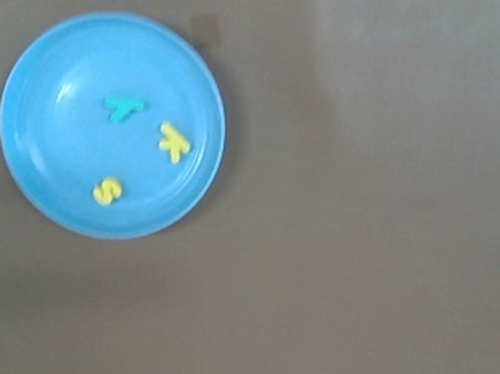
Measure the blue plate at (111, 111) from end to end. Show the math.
Physical size ~ 20.0 cm
Opposite edges: (112, 13), (112, 238)
Apparent size = 238 - 13 = 225 px
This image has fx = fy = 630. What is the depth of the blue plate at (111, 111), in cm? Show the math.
Depth = focal length * physical size / apparent size = 630 * 20.0 / 225 = 56.0 cm
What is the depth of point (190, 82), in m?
0.558
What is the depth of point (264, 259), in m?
0.606
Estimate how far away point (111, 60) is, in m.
0.554
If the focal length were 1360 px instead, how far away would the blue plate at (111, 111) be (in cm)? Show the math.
Depth = focal length * physical size / apparent size = 1360 * 20.0 / 225 = 120.9 cm
